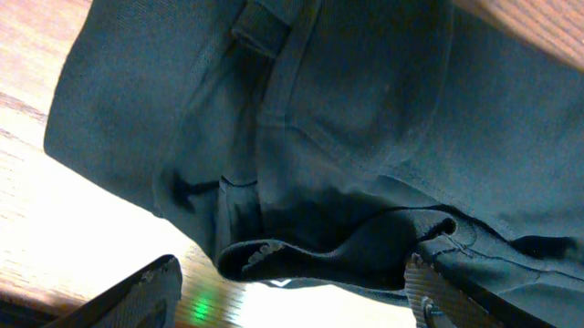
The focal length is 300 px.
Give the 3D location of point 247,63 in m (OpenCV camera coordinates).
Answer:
(-0.024, -0.052, 0.151)

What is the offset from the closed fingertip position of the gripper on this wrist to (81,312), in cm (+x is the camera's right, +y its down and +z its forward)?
(-4.2, -0.4, -3.7)

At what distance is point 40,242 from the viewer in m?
0.184

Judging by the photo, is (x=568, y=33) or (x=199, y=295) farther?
(x=199, y=295)

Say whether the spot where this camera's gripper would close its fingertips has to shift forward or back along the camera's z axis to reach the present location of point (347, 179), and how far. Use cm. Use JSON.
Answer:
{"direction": "forward", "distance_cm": 7.8}

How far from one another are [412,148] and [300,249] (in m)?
0.090

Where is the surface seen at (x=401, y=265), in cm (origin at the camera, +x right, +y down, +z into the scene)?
(7.3, 6.9, 20.2)

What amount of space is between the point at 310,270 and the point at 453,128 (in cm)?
12.2

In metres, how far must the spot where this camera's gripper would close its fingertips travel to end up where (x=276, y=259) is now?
0.102

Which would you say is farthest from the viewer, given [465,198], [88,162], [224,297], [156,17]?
[224,297]

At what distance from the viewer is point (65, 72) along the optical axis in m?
0.145

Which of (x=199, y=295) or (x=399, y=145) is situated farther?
(x=199, y=295)

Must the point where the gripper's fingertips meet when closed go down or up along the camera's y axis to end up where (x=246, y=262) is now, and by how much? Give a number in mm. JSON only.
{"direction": "down", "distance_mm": 31}

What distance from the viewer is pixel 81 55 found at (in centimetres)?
14.3

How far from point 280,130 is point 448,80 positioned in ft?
0.311

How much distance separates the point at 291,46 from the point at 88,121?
113 millimetres

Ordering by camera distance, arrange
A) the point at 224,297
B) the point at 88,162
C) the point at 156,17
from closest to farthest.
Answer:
1. the point at 156,17
2. the point at 88,162
3. the point at 224,297

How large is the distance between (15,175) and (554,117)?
31.2cm

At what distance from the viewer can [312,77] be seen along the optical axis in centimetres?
15.2

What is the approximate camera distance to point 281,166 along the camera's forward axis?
0.554 feet

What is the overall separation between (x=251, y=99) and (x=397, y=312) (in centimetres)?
18.8

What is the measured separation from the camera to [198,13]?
0.458 ft

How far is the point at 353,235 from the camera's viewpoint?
7.56 inches

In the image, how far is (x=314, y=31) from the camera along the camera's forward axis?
0.145 meters

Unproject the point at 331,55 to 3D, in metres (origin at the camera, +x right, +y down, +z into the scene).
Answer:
(0.019, -0.055, 0.149)

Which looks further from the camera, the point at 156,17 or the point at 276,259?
the point at 276,259

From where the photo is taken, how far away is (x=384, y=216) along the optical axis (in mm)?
192
